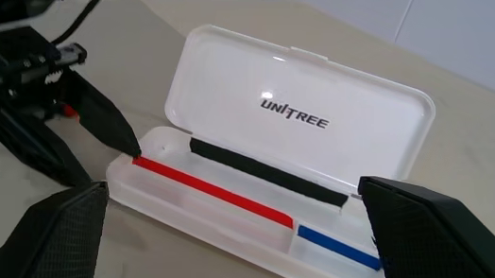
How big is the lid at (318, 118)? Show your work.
Physical span ≈ 20.5 cm
Opposite edges: (177, 69), (416, 153)
Span in pixels = √((416 - 177)² + (153 - 69)²) = 253 px
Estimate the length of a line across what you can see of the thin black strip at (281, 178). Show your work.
Physical span ≈ 13.8 cm
Opposite edges: (190, 143), (344, 202)
Span in pixels = √((344 - 190)² + (202 - 143)²) = 165 px
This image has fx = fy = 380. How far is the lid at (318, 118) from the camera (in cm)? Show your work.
Distance = focal length × physical span / span in pixels = 380 × 20.5 / 253 = 30.8 cm
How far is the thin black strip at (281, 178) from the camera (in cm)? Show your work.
Distance = focal length × physical span / span in pixels = 380 × 13.8 / 165 = 31.8 cm
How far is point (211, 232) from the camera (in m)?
0.26
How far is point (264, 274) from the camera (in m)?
0.25
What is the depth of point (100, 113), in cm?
26.6
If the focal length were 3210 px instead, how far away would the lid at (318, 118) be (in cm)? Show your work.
Distance = focal length × physical span / span in pixels = 3210 × 20.5 / 253 = 260.1 cm
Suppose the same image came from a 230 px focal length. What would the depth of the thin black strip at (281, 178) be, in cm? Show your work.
Distance = focal length × physical span / span in pixels = 230 × 13.8 / 165 = 19.2 cm
